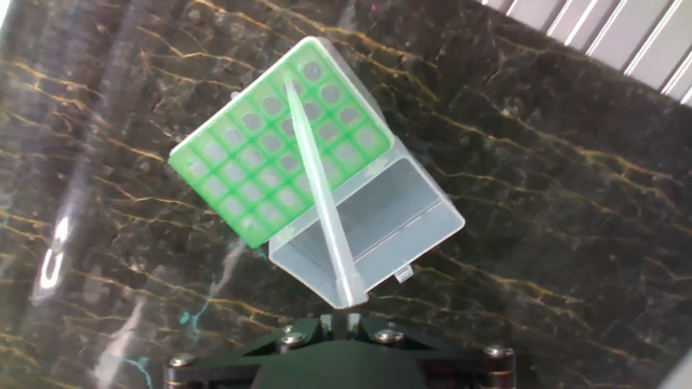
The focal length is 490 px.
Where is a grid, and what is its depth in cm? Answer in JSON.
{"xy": [236, 160], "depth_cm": 31.4}
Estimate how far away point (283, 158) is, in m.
0.313
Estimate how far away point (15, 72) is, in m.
0.430
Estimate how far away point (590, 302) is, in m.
0.497
